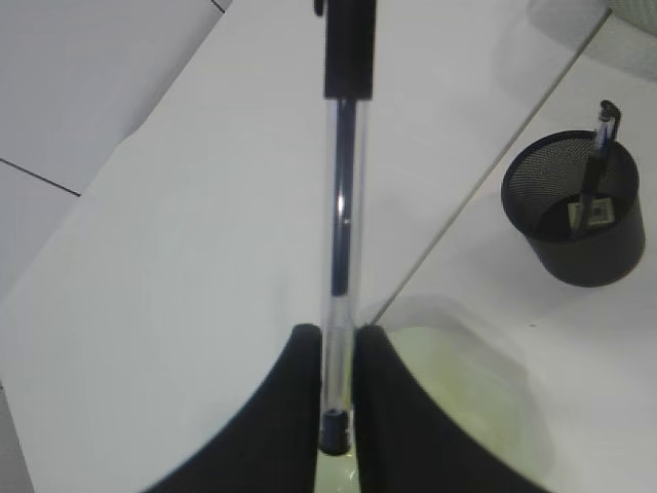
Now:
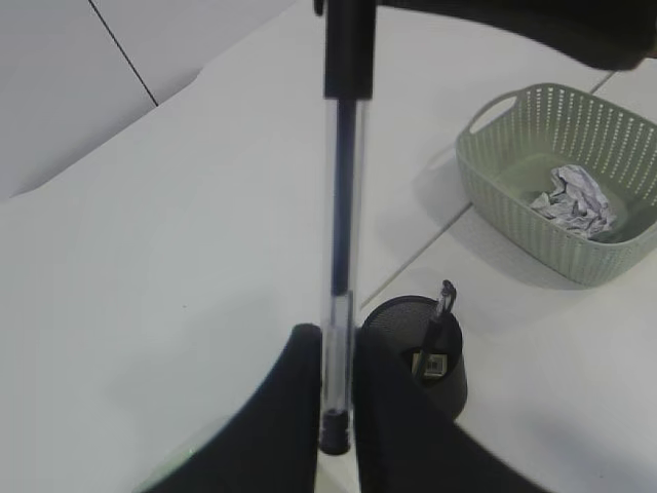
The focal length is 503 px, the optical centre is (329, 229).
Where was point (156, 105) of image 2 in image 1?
[223, 12]
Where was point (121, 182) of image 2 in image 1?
[211, 102]
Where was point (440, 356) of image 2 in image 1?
[604, 201]
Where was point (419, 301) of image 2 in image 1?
[570, 137]
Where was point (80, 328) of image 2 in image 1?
[213, 249]
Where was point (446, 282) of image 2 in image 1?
[604, 104]
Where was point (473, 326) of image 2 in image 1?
[639, 157]
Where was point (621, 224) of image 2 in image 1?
out of view
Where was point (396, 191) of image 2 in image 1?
[509, 24]
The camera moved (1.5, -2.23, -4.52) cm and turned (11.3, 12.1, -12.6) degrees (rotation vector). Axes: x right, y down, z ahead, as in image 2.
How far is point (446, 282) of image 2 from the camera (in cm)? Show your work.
Same point in image 1: (604, 104)
Lens distortion: small
Corrected for the turn = (604, 104) rotated by (-11.3, -12.1, 12.6) degrees = (483, 257)
Shift in x = 483 - 446 = 37 px
Pixels from centre = 483 - 329 = 154 px
Depth = (focal length × move right - pixels from centre × move ahead) / shift = (503 × 1.5 - 154 × (-4.52)) / 37 = (754.5 - (-696.08)) / 37 = 1450.58 / 37 = 39.2 cm
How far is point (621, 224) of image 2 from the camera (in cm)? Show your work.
Same point in image 1: out of view, so can't triangulate
Depth ≈ 53.8 cm
